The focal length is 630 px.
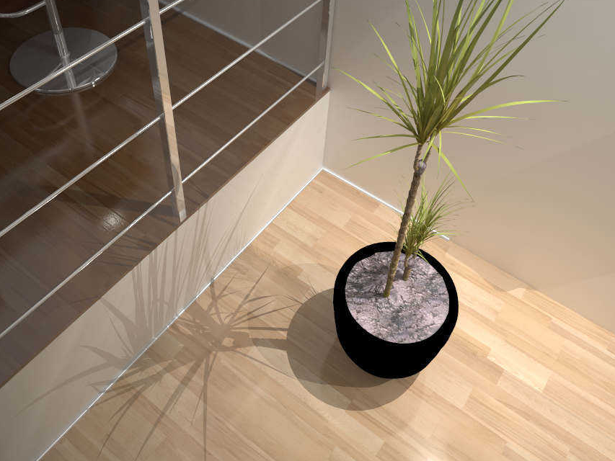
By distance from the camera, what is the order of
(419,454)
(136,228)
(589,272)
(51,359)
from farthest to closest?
1. (589,272)
2. (419,454)
3. (136,228)
4. (51,359)

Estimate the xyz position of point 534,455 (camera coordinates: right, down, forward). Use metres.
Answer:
(0.69, 0.67, 2.05)

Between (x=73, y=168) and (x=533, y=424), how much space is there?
1667 mm

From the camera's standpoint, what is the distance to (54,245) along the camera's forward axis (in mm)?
1862

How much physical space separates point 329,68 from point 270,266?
0.76 metres

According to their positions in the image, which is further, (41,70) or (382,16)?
(41,70)

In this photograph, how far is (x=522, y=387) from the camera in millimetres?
2175

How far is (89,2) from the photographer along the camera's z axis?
2.58m

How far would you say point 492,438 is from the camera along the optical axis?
2073 mm

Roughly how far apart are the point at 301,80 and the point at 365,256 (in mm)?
649

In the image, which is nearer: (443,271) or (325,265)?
(443,271)

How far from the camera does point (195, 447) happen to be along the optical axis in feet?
6.62

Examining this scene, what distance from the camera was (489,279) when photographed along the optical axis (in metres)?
2.41

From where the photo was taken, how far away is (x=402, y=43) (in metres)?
1.98

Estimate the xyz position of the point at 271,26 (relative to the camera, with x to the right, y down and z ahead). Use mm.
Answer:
(-137, -765, 2296)

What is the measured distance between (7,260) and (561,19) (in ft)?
5.45

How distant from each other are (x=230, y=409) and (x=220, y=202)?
637 millimetres

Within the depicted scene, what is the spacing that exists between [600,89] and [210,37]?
1488 millimetres

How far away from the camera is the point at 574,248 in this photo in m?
2.14

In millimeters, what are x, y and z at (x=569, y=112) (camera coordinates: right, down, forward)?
(758, -339, 1787)

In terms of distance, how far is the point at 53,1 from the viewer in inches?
83.7

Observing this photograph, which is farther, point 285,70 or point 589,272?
point 285,70

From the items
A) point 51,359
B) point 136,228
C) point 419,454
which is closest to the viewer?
point 51,359
